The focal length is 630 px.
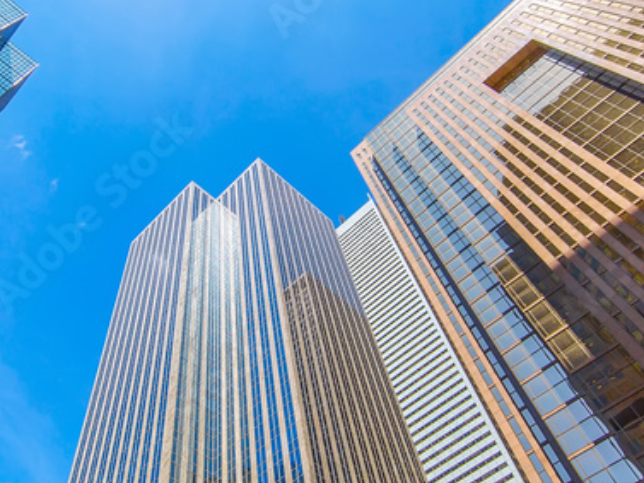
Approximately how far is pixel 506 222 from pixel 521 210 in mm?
1634

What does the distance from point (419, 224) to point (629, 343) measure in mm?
32767

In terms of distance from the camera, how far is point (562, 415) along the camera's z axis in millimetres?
40884

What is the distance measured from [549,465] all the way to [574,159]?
2832cm

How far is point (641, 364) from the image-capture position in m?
39.0

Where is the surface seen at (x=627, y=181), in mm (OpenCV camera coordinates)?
(22771, -4889, 51218)

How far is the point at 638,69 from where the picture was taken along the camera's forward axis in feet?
201

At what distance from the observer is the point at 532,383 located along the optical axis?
143 feet

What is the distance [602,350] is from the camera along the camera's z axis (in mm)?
41724

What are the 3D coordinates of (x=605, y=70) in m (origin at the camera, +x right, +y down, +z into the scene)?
(27.10, -17.17, 64.87)

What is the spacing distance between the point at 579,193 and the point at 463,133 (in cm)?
2481

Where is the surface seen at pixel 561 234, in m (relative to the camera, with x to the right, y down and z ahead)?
(17.60, -0.82, 50.56)

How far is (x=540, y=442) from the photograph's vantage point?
138ft

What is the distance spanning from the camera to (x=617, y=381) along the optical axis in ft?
131

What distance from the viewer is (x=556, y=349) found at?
43861 mm

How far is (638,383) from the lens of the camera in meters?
38.9
